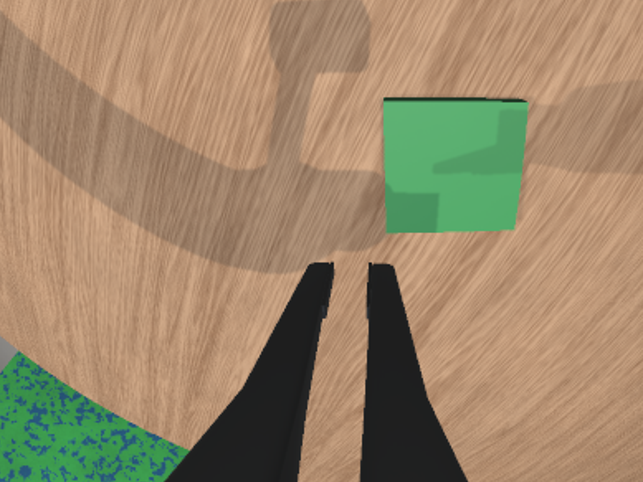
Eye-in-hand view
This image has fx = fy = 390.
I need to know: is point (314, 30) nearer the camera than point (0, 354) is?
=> Yes.
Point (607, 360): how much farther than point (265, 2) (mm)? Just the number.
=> 82
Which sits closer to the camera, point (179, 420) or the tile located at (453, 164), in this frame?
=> tile located at (453, 164)
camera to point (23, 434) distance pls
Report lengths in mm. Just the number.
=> 378
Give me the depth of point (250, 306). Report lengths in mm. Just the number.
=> 239
